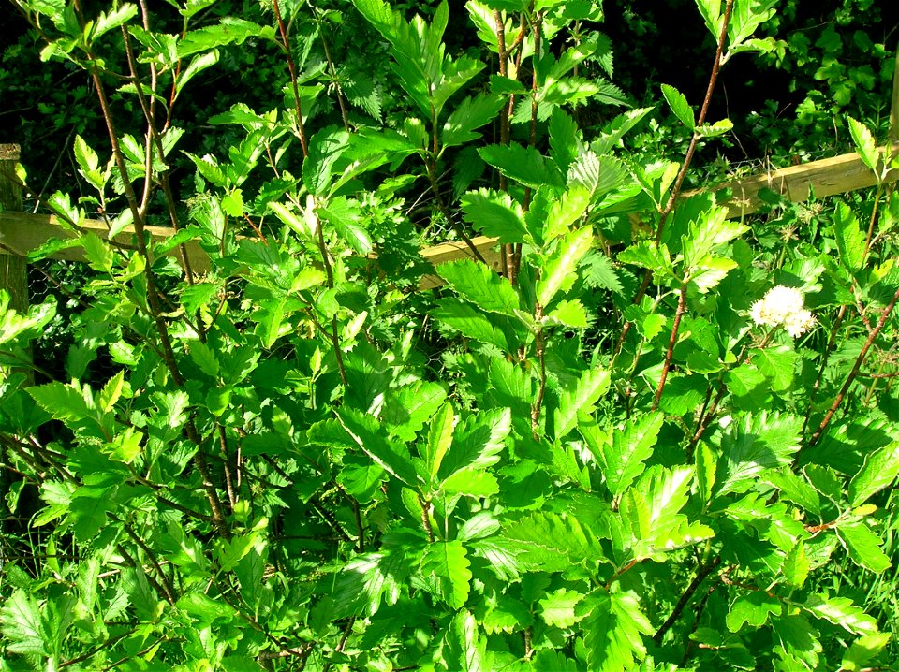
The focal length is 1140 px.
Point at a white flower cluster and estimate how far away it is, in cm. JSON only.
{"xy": [783, 311], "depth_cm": 129.8}
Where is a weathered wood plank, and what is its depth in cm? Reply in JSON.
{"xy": [460, 254], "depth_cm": 248.0}
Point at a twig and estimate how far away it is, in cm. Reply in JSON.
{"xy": [685, 599], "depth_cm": 133.0}
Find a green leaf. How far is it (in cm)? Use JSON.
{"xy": [553, 542], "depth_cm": 108.4}
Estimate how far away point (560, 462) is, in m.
1.182
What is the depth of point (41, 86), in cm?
333.3
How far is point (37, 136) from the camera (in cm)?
330.7
